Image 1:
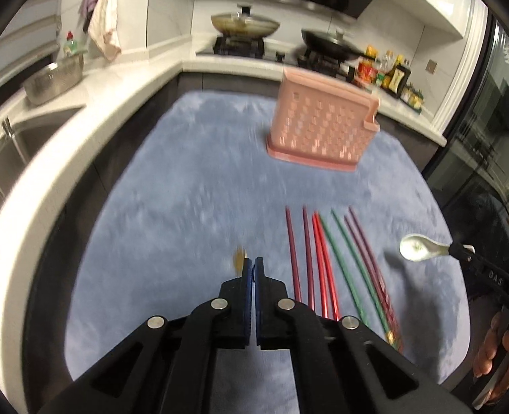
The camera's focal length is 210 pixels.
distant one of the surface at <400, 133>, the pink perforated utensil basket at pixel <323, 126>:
surface at <400, 133>
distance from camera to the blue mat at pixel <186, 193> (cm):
28
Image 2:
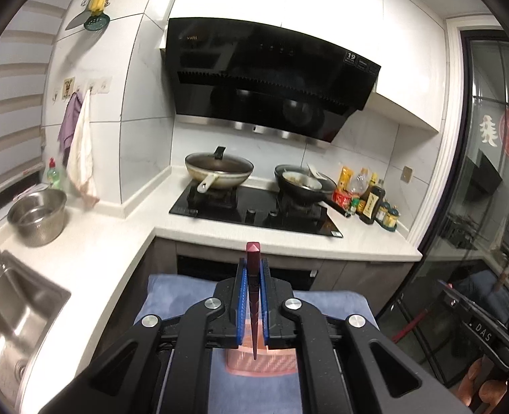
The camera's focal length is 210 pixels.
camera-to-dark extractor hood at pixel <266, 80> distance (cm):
72
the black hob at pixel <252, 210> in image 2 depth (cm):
86
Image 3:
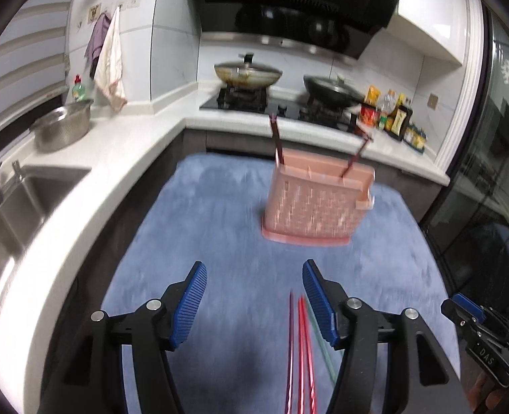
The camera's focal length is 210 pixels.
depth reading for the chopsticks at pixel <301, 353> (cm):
23
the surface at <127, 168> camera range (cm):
38
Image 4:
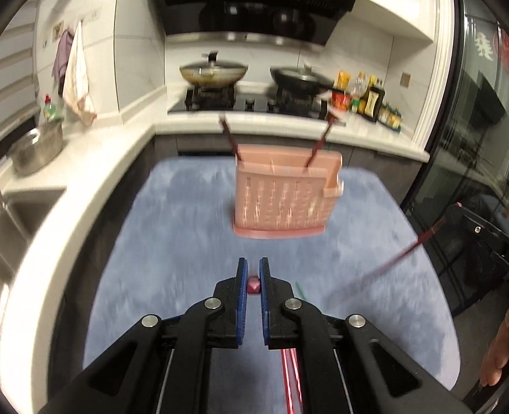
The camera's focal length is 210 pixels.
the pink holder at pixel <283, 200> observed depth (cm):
32
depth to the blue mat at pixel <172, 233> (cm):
36
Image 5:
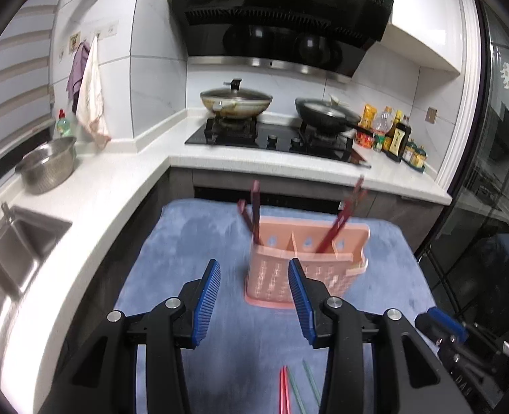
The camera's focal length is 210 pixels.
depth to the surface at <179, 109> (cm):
99
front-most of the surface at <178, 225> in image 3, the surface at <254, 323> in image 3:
surface at <254, 323> in image 3
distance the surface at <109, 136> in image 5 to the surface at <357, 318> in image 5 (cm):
83
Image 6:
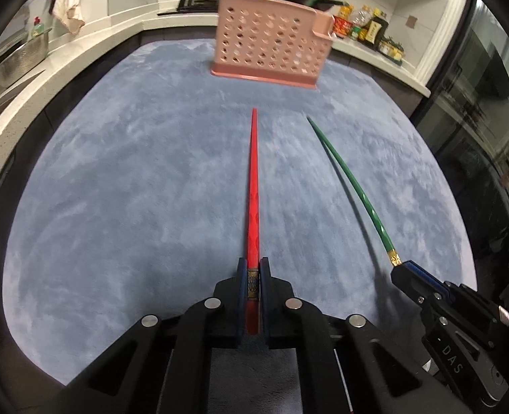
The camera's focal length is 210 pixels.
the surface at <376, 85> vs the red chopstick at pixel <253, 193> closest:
red chopstick at pixel <253, 193>
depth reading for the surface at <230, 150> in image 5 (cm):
71
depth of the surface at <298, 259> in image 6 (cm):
16
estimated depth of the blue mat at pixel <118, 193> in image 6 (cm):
16
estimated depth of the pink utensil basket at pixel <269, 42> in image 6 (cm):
23
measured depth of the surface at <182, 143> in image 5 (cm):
73
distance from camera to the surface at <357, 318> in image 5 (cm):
6
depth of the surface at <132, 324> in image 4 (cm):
23
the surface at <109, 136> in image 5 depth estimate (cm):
58
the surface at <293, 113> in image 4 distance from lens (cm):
80
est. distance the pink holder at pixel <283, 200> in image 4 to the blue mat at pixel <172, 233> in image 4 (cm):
21
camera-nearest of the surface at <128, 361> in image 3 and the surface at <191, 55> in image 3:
surface at <128, 361> in image 3
